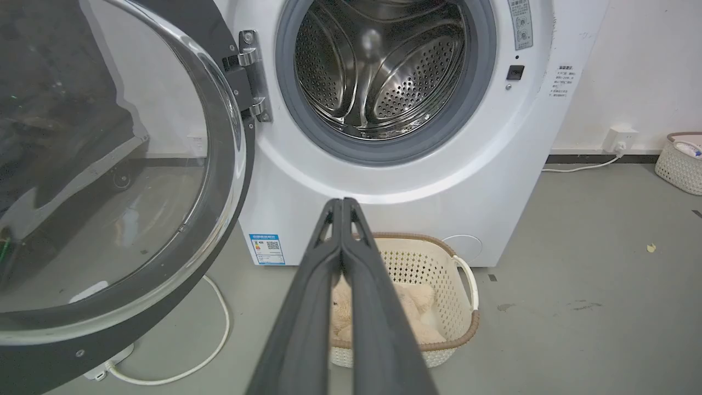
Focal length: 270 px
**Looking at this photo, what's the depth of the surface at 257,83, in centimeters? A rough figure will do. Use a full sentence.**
The surface at 257,83 sits 43 centimeters from the camera.

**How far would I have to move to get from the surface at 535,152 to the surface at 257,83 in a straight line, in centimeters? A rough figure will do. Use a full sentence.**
The surface at 535,152 and the surface at 257,83 sit about 49 centimeters from each other.

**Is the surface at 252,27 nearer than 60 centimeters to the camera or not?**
yep

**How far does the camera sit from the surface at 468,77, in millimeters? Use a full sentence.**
The surface at 468,77 is at a depth of 427 millimeters.

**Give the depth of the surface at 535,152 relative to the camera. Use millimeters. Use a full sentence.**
The range from the camera to the surface at 535,152 is 464 millimeters.

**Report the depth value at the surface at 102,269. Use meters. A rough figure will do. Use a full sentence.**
The surface at 102,269 lies at roughly 0.28 meters from the camera.

